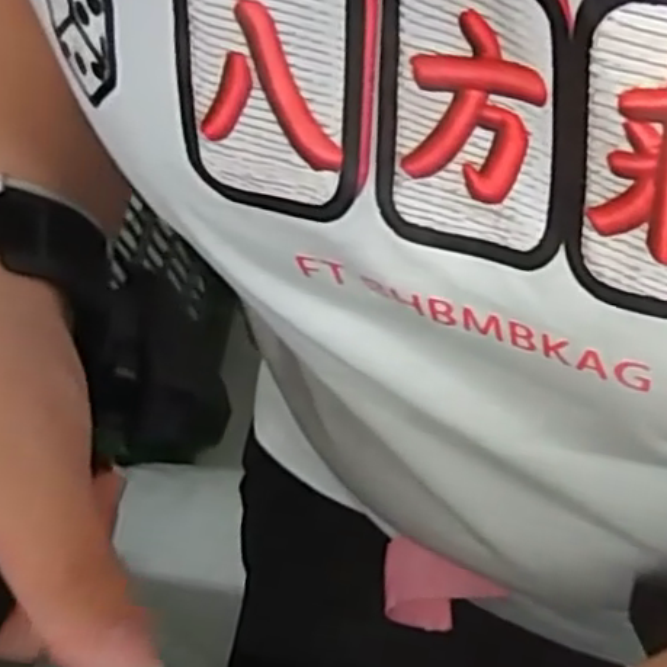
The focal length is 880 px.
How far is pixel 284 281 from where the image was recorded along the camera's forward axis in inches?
8.53

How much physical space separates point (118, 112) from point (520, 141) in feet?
0.32

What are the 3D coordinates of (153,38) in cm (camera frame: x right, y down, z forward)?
(-3.4, -5.8, 19.2)

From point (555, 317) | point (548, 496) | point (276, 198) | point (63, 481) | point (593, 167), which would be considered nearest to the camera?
point (593, 167)

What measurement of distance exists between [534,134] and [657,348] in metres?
0.04

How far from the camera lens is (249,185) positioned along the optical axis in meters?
0.19

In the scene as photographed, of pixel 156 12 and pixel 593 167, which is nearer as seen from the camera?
pixel 593 167

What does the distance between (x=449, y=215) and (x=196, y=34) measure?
6.0 cm

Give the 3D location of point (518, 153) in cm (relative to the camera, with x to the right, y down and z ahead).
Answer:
(3.5, -3.3, 16.3)

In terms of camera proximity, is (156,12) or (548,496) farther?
(548,496)

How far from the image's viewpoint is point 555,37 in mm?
144

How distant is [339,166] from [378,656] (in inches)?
12.67

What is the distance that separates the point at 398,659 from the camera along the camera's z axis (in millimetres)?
434

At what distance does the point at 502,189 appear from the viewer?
0.551 ft

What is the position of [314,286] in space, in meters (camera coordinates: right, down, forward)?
(-0.003, -0.010, 0.212)

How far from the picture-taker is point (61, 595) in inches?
8.21

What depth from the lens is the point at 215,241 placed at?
21.6cm

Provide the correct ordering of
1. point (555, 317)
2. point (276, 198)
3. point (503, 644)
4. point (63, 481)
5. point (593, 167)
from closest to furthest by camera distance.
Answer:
point (593, 167), point (555, 317), point (276, 198), point (63, 481), point (503, 644)

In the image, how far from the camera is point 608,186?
0.489 feet

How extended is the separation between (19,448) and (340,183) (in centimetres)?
10.1

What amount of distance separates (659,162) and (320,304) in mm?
99

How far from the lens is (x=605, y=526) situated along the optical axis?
0.824ft

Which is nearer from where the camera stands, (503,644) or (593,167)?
(593,167)
